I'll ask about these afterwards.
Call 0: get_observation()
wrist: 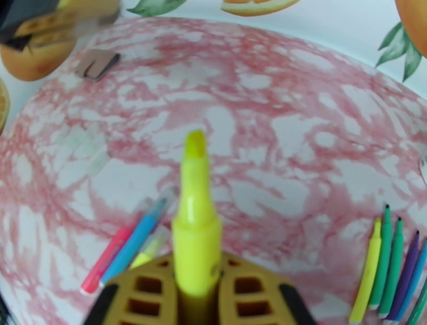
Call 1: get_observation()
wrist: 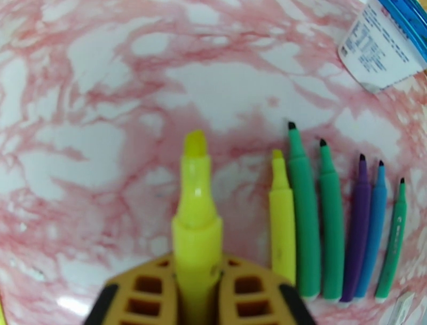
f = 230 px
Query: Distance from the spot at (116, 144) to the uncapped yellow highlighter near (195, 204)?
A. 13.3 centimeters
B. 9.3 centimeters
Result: B
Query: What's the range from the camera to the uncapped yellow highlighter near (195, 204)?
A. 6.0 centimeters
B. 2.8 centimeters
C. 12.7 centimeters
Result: A
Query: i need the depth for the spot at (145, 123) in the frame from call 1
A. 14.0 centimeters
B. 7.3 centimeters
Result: A
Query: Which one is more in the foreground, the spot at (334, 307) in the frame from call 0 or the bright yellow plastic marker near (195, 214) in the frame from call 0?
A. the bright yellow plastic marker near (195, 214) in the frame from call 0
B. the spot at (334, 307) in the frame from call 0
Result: A
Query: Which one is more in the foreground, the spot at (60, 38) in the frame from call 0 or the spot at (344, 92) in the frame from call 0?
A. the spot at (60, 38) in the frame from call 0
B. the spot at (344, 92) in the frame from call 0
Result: A
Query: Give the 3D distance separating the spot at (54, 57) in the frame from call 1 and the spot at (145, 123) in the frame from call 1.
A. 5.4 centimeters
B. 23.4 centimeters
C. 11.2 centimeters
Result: C
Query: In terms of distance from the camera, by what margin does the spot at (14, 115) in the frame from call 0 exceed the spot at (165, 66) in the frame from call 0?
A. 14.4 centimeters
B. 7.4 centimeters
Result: B
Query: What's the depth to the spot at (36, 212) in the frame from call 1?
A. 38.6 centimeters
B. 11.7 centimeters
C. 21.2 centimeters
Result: B
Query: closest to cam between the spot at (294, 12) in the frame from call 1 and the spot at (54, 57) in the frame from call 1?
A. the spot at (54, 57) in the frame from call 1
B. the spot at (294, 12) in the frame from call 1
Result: A
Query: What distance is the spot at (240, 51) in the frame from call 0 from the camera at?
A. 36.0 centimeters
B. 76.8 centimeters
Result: A
